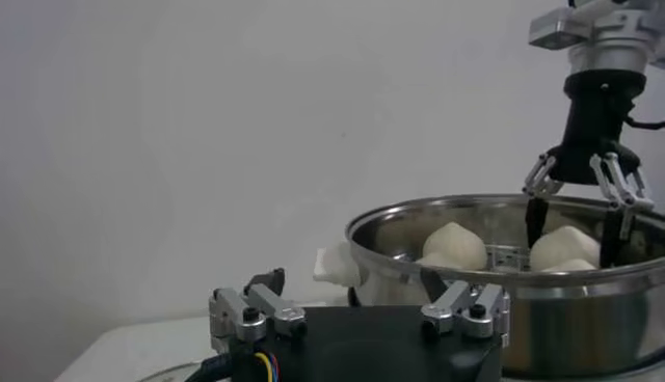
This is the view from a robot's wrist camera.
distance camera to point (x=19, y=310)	640 millimeters.
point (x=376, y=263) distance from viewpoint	279 millimeters.
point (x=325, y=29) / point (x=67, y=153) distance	514 millimeters.
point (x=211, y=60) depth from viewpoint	605 millimeters.
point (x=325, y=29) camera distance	616 millimeters.
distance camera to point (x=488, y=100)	669 millimeters.
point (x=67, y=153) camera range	604 millimeters.
